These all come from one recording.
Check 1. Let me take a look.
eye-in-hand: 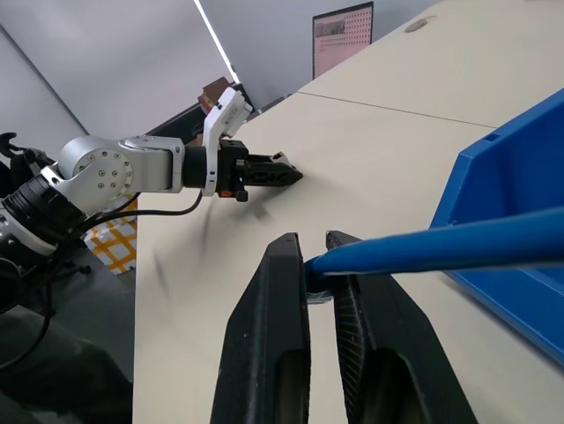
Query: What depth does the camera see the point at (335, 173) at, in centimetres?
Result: 39 cm.
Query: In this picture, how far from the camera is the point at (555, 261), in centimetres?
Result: 4 cm.
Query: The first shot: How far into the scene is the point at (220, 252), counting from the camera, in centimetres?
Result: 37 cm.
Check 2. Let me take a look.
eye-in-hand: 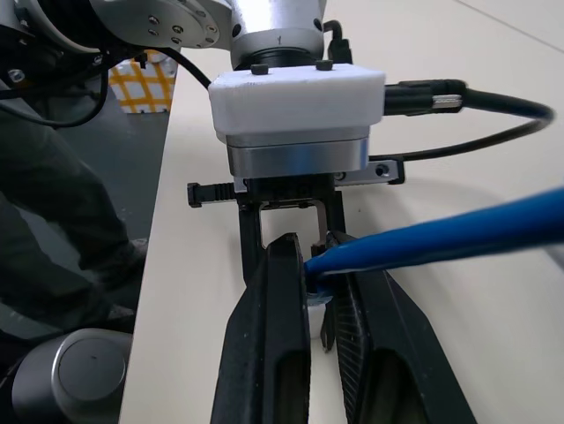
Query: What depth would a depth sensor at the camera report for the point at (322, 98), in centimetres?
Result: 10 cm.
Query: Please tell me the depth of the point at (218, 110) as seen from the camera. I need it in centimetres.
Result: 10 cm.
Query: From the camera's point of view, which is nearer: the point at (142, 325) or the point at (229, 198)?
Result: The point at (229, 198).
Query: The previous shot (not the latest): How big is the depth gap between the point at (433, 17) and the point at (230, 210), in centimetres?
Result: 27 cm.
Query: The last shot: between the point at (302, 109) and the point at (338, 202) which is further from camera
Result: The point at (338, 202).
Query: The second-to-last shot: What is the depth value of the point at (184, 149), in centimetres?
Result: 38 cm.
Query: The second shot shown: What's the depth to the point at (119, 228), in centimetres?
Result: 88 cm.
